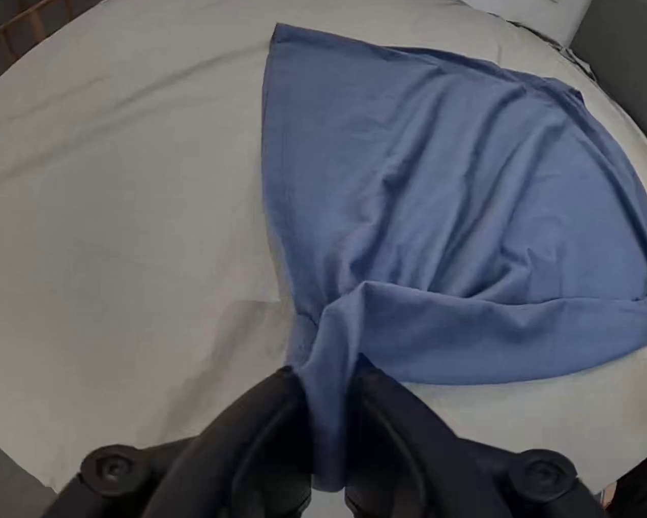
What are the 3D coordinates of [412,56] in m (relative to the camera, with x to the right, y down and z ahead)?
(0.130, -0.295, 0.340)

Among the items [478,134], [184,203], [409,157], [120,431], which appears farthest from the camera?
[478,134]

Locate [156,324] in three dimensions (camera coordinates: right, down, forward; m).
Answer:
(-0.101, 0.041, 0.156)

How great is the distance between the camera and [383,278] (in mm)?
184

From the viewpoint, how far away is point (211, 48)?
0.31 meters

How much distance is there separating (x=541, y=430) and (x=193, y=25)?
0.68 metres

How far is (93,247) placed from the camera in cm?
17.0

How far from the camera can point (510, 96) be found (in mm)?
338

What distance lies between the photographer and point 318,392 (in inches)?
3.75

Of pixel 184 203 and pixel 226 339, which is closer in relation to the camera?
pixel 226 339

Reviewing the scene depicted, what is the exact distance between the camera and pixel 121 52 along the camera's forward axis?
304 mm

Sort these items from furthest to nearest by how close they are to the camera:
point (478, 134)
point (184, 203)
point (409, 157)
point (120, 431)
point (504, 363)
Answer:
point (478, 134) → point (409, 157) → point (184, 203) → point (504, 363) → point (120, 431)

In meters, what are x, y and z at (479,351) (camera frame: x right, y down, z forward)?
(0.096, 0.059, 0.158)

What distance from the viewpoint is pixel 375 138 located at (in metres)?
0.25

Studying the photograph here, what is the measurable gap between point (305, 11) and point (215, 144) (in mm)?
410

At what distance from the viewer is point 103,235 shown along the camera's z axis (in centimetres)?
17.5

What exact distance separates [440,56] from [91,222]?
0.50 metres

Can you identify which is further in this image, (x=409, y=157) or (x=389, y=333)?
(x=409, y=157)

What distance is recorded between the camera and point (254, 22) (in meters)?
0.36

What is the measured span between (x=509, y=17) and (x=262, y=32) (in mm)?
1276

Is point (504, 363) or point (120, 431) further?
point (504, 363)

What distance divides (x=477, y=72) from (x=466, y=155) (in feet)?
0.84

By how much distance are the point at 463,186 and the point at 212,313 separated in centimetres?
21.8
